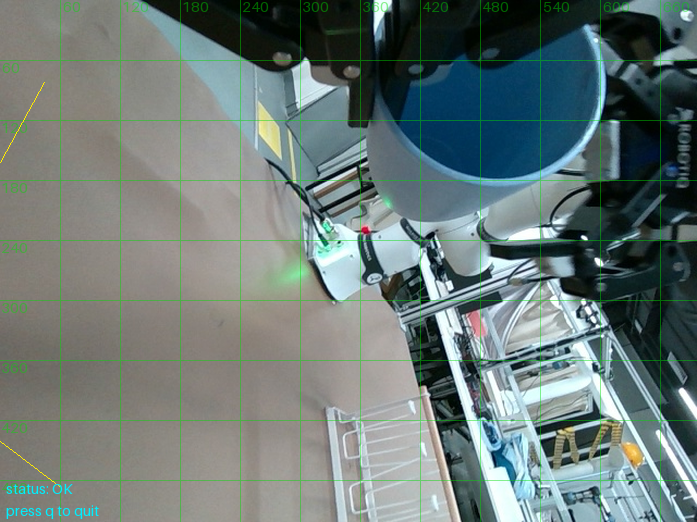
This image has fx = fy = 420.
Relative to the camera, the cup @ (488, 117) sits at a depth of 7.8 inches.
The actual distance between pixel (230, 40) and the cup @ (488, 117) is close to 5.4 inches.
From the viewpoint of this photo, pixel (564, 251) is 12.7 inches away.
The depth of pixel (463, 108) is 8.1 inches.
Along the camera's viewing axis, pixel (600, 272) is 12.4 inches out.
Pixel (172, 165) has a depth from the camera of 25.4 inches.
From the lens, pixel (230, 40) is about 4.0 inches away.
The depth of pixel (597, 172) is 11.8 inches.
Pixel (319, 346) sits 35.9 inches from the camera.
